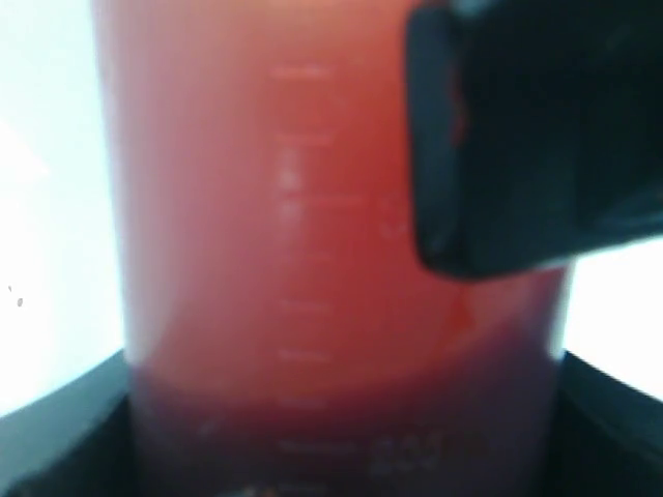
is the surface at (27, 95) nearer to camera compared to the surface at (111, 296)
Yes.
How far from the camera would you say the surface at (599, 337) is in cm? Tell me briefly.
43.9 cm from the camera.
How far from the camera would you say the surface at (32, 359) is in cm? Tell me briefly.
48.3 cm or so.
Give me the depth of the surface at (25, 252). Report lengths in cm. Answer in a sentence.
Its depth is about 47.5 cm.
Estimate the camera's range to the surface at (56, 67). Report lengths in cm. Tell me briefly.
Maybe 47.7 cm.
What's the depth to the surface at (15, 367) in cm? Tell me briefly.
46.9 cm from the camera.
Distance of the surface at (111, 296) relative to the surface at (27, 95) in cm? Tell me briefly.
About 21.7 cm, straight-line.
